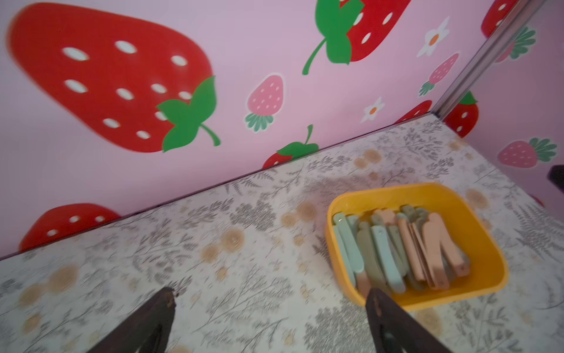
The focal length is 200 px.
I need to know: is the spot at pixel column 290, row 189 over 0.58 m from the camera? no
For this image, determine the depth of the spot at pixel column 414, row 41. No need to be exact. The spot at pixel column 414, row 41 sits about 0.38 m away.
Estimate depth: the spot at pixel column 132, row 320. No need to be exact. Maybe 0.07 m.
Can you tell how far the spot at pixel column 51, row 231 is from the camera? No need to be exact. 0.34 m, roughly.
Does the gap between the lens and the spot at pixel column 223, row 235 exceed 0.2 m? yes
